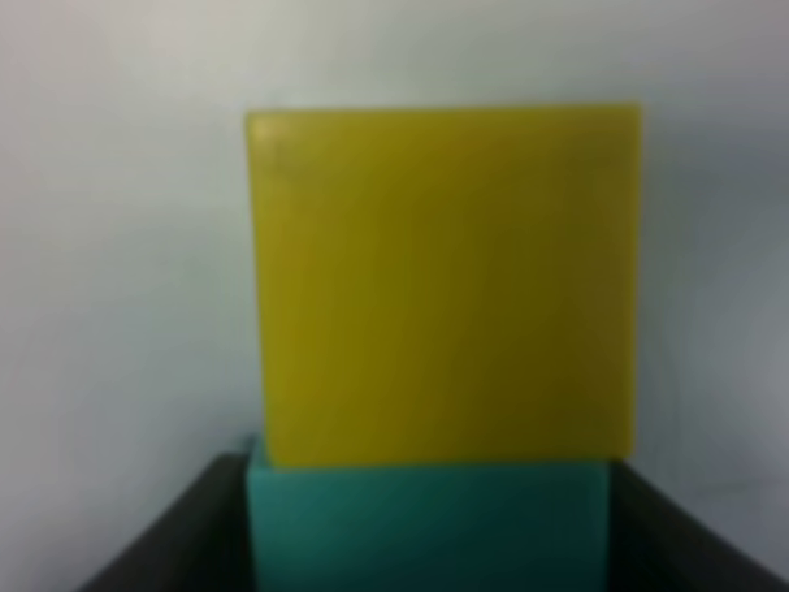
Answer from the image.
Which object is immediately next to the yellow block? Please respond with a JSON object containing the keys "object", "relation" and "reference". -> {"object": "teal block", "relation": "next to", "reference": "yellow block"}
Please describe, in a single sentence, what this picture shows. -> The picture shows a blurry close view of a yellow block adjoining a teal block, with dark gripper fingers at the lower edge on either side of the teal block and a pale grey surface behind.
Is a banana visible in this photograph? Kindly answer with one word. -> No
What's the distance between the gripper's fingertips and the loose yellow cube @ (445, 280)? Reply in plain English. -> roughly 4.3 cm
